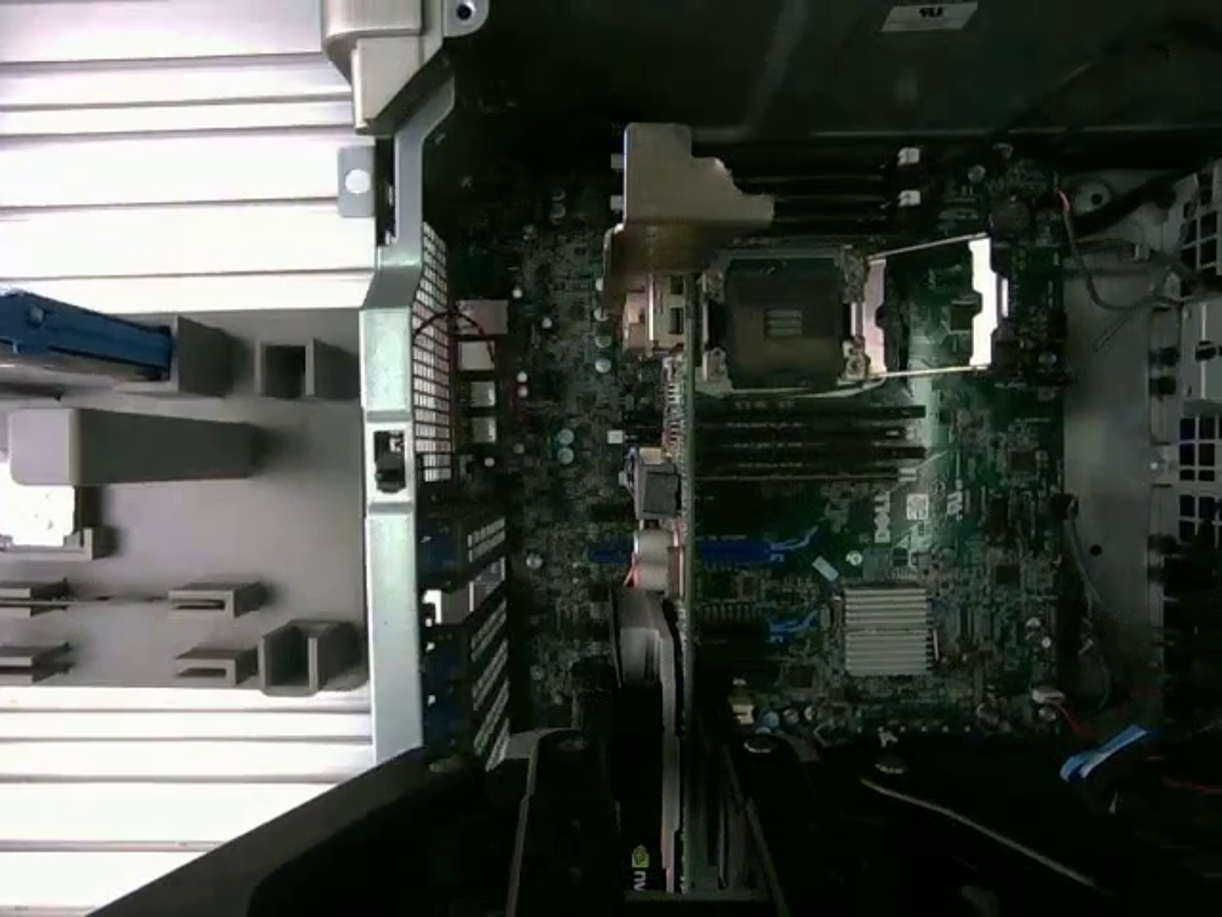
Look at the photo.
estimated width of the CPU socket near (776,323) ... 2.8 inches
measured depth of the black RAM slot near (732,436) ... 15.0 inches
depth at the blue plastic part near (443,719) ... 11.0 inches
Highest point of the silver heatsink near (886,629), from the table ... 0.7 inches
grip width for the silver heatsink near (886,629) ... 1.7 inches
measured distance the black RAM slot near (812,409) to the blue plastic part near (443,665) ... 8.6 inches
